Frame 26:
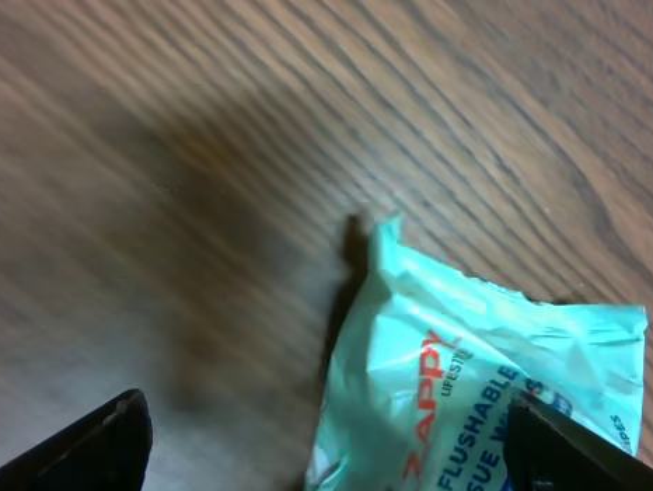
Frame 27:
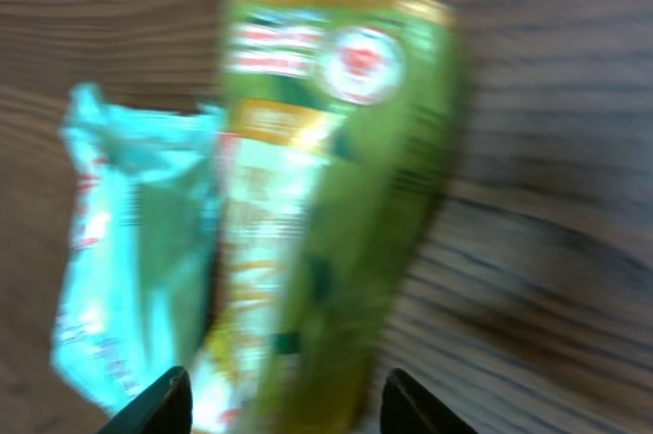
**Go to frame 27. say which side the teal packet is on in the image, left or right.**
Left

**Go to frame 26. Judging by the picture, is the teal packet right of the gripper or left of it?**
Right

